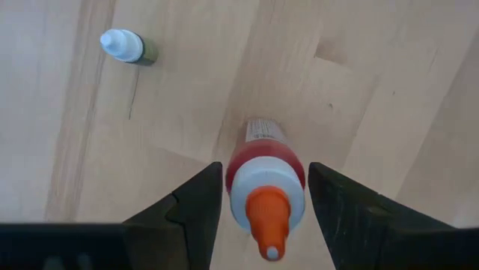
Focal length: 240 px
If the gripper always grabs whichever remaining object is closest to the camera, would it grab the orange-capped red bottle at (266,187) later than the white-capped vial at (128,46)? no
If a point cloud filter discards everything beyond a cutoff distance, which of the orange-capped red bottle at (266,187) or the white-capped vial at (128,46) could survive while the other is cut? the orange-capped red bottle
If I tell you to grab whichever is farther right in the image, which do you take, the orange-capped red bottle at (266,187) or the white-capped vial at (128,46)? the orange-capped red bottle
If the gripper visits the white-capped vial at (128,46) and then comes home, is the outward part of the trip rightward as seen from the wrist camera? no
